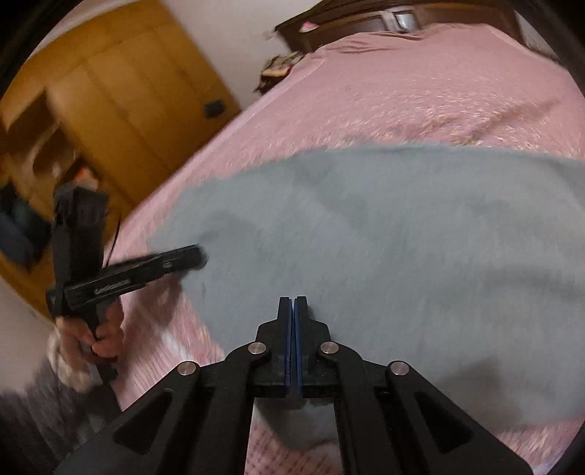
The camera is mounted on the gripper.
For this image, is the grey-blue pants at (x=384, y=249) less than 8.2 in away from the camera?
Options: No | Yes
Yes
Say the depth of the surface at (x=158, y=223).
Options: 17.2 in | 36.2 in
17.2 in
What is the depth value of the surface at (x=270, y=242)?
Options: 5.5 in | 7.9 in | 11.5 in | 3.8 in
7.9 in
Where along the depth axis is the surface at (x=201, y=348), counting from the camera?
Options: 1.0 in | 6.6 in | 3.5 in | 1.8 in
6.6 in
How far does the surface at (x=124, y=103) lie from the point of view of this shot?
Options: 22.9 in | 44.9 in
44.9 in
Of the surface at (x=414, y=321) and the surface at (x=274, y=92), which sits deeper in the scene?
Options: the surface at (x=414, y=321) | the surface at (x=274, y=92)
the surface at (x=274, y=92)
